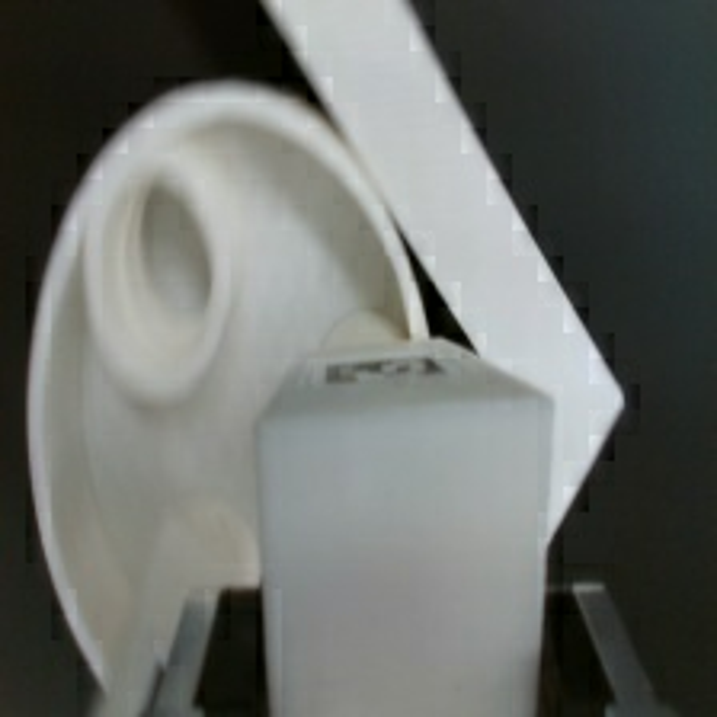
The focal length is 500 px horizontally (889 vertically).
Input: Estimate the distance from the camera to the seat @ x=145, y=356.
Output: 13.5 centimeters
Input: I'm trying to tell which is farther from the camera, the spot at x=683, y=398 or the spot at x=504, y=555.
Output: The spot at x=683, y=398
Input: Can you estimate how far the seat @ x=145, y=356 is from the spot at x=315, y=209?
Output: 5.1 centimeters
